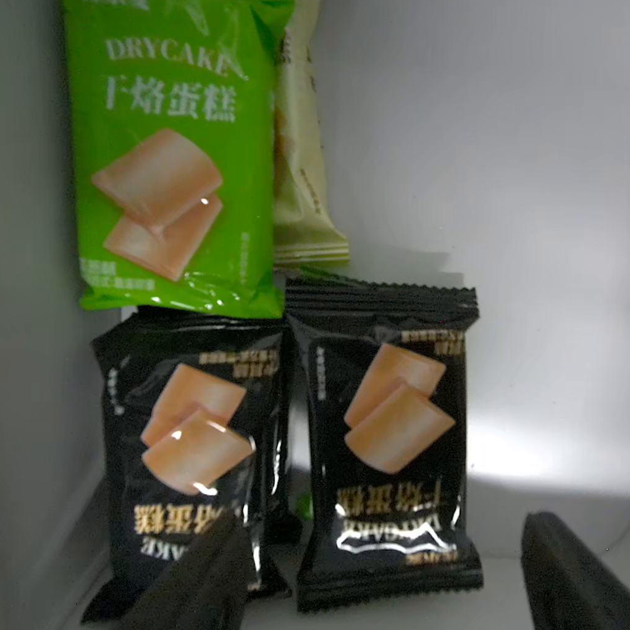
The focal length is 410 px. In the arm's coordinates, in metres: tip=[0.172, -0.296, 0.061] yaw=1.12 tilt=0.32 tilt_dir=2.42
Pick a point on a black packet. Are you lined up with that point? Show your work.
Black packet: pixel (389, 543)
Where the gripper would land: (367, 494)
Gap right in the image ~ 0.006 m
Gap up in the image ~ -0.014 m
Image right, in the arm's axes = (cos(yaw), sin(yaw)) = (cos(1.12), sin(1.12)) = (0.436, 0.900)
Image up, in the arm's axes = (-sin(yaw), cos(yaw)) = (-0.900, 0.436)
Move = gap right * image right + gap up * image up = 0.006 * (0.436, 0.900) + (-0.014) * (-0.900, 0.436) = (0.015, -0.001) m
New position = tip + move = (0.172, -0.296) + (0.015, -0.001) = (0.187, -0.297) m
Length of the move = sqrt(0.015**2 + (-0.001)**2) = 0.015 m
Lined up (within 0.02 m)? 0.015 < 0.02, so yes
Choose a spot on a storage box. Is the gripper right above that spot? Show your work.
Storage box: pixel (628, 136)
Where the gripper would land: (367, 494)
Gap right in the image ~ 0.086 m
Gap up in the image ~ 0.094 m
Image right, in the arm's axes = (cos(yaw), sin(yaw)) = (cos(1.12), sin(1.12)) = (0.436, 0.900)
Image up, in the arm's axes = (-sin(yaw), cos(yaw)) = (-0.900, 0.436)
Move = gap right * image right + gap up * image up = 0.086 * (0.436, 0.900) + 0.094 * (-0.900, 0.436) = (-0.047, 0.118) m
New position = tip + move = (0.172, -0.296) + (-0.047, 0.118) = (0.125, -0.178) m
Length of the move = sqrt((-0.047)**2 + 0.118**2) = 0.127 m
Lined up (within 0.02 m)? 0.127 >= 0.02, so no
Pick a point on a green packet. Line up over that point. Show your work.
Green packet: pixel (175, 23)
Where the gripper would land: (367, 494)
Gap right in the image ~ -0.041 m
Gap up in the image ~ 0.109 m
Image right, in the arm's axes = (cos(yaw), sin(yaw)) = (cos(1.12), sin(1.12)) = (0.436, 0.900)
Image up, in the arm's axes = (-sin(yaw), cos(yaw)) = (-0.900, 0.436)
Move = gap right * image right + gap up * image up = -0.041 * (0.436, 0.900) + 0.109 * (-0.900, 0.436) = (-0.116, 0.011) m
New position = tip + move = (0.172, -0.296) + (-0.116, 0.011) = (0.056, -0.285) m
Length of the move = sqrt((-0.116)**2 + 0.011**2) = 0.117 m
Lined up to begin with (within 0.02 m)? 0.117 >= 0.02, so no
